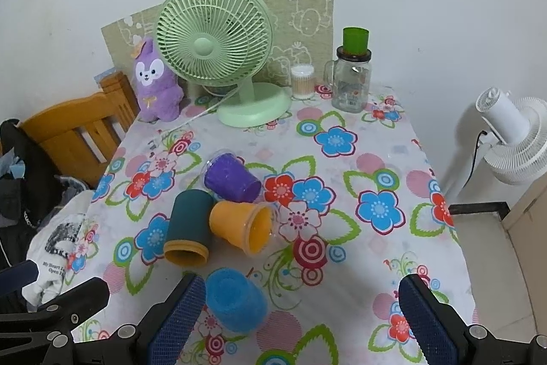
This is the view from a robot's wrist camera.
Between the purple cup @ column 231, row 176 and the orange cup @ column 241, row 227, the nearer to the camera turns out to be the orange cup.
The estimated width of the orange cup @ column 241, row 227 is 6.2 centimeters.
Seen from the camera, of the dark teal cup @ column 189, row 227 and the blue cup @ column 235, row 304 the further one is the dark teal cup.
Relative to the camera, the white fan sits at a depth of 52.6 centimeters.
